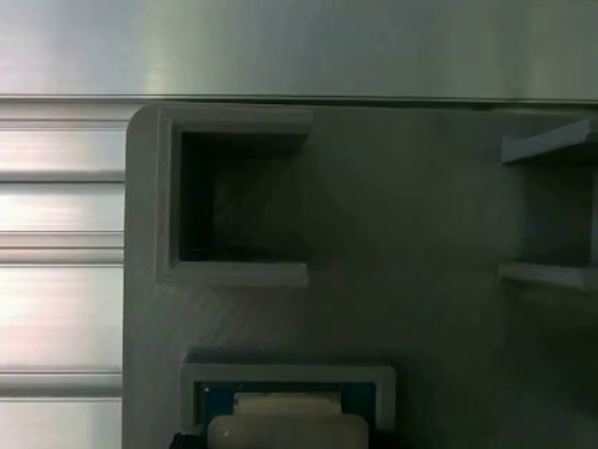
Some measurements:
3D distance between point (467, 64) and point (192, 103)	8.2 centimeters
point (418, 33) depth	16.9 centimeters
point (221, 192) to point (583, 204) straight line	10.4 centimeters
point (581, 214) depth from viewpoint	16.7 centimeters
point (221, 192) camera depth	15.7 centimeters
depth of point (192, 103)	16.0 centimeters
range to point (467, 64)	17.0 centimeters
